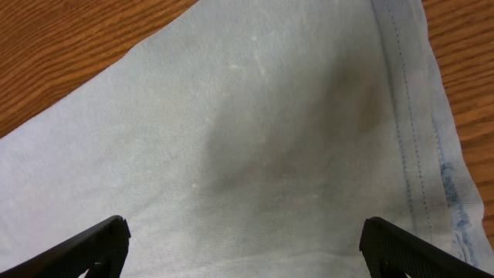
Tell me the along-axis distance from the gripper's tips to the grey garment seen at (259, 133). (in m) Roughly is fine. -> ~0.06 m
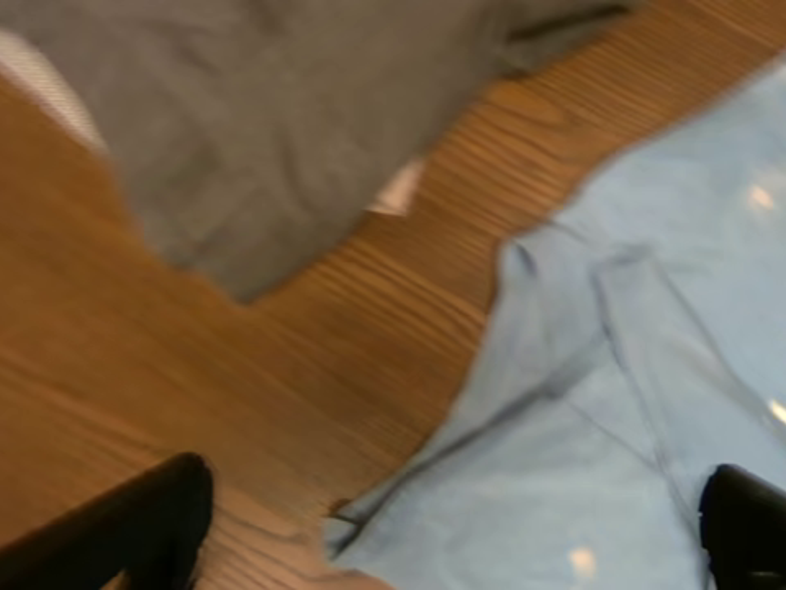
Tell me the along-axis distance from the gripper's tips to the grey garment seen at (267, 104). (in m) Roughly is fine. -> ~0.18 m
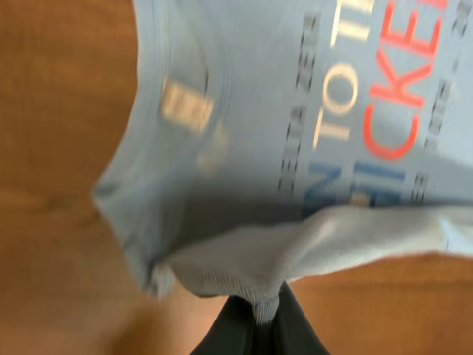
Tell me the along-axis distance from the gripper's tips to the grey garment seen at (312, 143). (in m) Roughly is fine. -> ~0.20 m
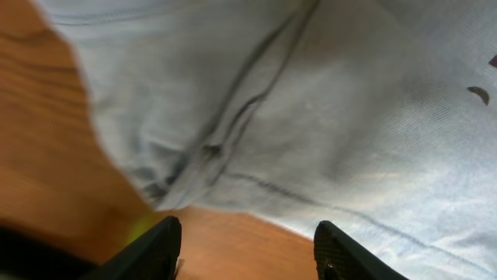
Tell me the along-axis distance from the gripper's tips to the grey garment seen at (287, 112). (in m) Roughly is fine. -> ~0.03 m
